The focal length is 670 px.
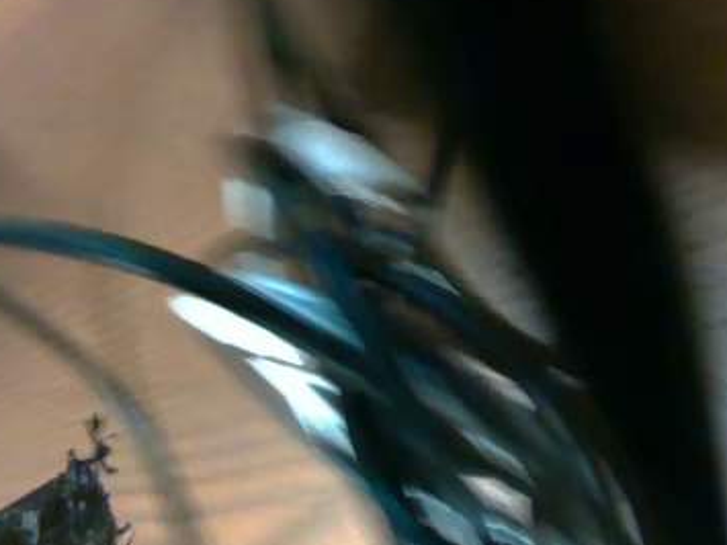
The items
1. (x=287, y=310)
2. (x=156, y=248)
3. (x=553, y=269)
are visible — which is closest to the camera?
(x=553, y=269)

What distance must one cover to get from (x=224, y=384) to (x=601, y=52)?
14.8 cm

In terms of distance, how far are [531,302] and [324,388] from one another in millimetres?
65

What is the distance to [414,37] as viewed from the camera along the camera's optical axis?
164mm

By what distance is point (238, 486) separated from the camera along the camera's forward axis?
0.737ft

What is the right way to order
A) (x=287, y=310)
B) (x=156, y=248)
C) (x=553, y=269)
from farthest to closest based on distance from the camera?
(x=156, y=248)
(x=287, y=310)
(x=553, y=269)

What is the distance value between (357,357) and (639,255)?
79 mm

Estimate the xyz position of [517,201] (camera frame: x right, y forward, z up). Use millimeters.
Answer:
(39, 163, 18)

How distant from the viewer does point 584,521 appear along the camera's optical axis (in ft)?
0.564

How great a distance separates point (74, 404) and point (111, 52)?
0.406 ft

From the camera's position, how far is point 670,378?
0.157 metres

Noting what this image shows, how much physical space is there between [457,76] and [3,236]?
17.1 centimetres

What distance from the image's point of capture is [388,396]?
183 millimetres

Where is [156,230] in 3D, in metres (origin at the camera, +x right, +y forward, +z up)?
(-0.063, 0.212, 0.013)

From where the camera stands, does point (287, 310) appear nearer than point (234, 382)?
Yes

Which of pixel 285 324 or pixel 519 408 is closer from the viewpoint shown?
pixel 519 408

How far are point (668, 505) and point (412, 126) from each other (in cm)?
11.8

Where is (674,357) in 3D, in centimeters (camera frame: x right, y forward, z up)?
(7.6, 15.6, -2.1)

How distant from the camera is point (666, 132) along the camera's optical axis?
0.145 metres

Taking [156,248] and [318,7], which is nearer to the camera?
[318,7]

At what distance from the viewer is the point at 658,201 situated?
0.489 ft

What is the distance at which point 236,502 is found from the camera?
0.744 feet

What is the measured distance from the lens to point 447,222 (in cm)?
17.2
